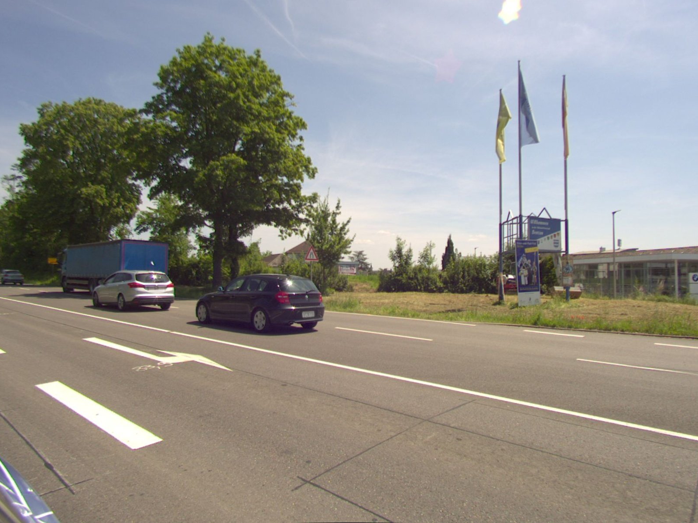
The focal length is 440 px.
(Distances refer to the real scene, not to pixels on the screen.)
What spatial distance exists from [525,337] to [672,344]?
3116 mm

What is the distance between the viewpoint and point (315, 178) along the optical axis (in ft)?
106

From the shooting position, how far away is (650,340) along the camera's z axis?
1019 centimetres

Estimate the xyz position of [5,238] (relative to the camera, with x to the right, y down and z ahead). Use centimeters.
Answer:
(-6176, -406, 7905)

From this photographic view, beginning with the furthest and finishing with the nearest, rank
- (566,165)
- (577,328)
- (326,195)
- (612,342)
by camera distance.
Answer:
(326,195) → (566,165) → (577,328) → (612,342)

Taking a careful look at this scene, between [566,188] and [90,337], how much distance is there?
69.7ft

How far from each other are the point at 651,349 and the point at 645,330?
11.8ft

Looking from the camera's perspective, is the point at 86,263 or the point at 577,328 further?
the point at 86,263

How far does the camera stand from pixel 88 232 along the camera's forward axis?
4367cm

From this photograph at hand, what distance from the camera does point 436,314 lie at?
1681cm

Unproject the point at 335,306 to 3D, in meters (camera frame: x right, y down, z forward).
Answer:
(-0.32, 1.03, 10.34)

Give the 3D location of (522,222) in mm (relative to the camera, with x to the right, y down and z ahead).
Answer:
(9190, -1977, 22914)

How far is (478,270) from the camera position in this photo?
35.9 metres

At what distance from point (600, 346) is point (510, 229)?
14897 millimetres

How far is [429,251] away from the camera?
37219 mm

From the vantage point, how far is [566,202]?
21.8 meters

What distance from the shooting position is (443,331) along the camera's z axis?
1133cm

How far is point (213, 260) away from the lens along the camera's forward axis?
3744 cm

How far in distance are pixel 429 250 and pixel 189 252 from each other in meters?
23.1

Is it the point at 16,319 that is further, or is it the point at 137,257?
the point at 137,257

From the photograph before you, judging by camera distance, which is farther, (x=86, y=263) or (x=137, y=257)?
(x=86, y=263)

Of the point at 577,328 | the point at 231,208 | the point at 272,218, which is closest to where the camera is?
the point at 577,328

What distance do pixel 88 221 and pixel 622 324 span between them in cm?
4661
